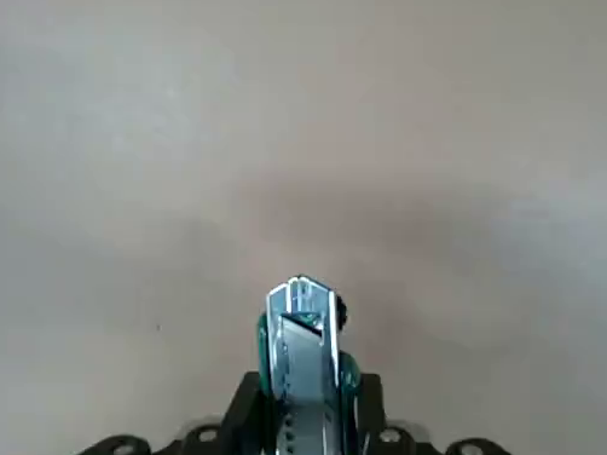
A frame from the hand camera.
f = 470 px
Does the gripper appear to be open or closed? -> Closed on the metallic object
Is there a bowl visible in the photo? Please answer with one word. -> No
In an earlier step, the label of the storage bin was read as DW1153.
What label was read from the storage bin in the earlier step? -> The label read from the storage bin was DW1153.
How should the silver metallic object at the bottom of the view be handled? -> It should be held firmly by its sides, with care taken around its angular tip.
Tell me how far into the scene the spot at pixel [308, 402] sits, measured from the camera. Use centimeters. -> 13.4 cm
